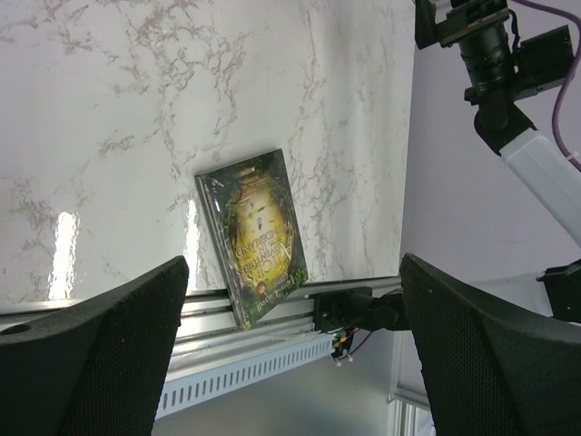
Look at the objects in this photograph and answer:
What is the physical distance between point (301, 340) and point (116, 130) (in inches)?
16.58

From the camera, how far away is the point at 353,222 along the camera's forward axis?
2.348ft

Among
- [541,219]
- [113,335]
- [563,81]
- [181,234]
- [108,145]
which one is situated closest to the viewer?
[113,335]

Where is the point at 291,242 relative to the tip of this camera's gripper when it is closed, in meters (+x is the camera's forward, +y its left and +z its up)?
(0.395, 0.004, -0.018)

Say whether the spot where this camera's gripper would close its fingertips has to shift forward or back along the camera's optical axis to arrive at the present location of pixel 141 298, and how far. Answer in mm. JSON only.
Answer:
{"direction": "back", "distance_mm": 43}

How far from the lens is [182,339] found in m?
0.42

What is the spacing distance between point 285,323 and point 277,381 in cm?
8.9

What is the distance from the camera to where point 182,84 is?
1.333 feet

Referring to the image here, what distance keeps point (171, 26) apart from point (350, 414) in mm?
754

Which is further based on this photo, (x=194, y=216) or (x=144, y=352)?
(x=194, y=216)

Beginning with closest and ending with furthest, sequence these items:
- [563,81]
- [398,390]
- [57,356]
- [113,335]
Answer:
1. [57,356]
2. [113,335]
3. [563,81]
4. [398,390]

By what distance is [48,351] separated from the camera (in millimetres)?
67

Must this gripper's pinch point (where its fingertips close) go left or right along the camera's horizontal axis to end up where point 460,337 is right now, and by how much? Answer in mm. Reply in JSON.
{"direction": "right", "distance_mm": 46}

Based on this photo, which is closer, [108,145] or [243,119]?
[108,145]

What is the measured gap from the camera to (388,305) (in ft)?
1.96

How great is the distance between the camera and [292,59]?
552mm

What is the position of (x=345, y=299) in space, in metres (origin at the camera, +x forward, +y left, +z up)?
(0.662, -0.093, -0.149)

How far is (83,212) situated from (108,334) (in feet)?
0.95

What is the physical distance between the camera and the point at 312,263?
0.62 metres

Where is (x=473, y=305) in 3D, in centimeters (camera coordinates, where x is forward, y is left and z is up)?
(9.1, -4.6, -2.2)

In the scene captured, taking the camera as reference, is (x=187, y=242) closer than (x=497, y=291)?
Yes

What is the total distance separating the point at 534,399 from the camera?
0.07m

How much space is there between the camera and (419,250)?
912 mm

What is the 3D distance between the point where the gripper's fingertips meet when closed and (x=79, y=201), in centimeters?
27.1

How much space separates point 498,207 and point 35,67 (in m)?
0.86

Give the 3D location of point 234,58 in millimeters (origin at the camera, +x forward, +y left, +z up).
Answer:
(463, 80, 210)

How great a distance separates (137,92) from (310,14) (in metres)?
0.35
